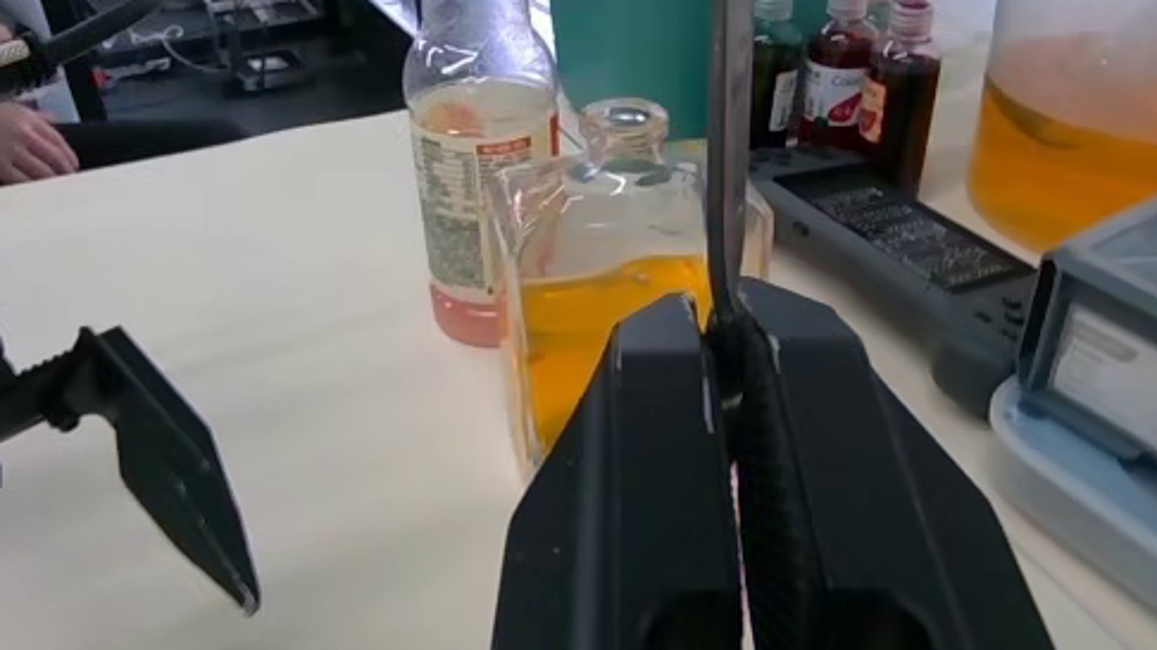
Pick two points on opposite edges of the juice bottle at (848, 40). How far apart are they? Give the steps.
True span ≈ 3.4 cm
Edge pixels: (817, 35), (875, 45)
Apparent span = sqrt((875 - 817)^2 + (45 - 35)^2) = 59 px
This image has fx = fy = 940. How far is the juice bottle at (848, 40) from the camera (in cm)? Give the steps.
Distance from the camera = focal length * true span / apparent span = 940 * 3.4 / 59 = 54.2 cm
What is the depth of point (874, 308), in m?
0.440
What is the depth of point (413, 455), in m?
0.367
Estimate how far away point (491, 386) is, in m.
0.404
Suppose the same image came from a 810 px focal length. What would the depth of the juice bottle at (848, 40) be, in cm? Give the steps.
Distance from the camera = focal length * true span / apparent span = 810 * 3.4 / 59 = 46.7 cm
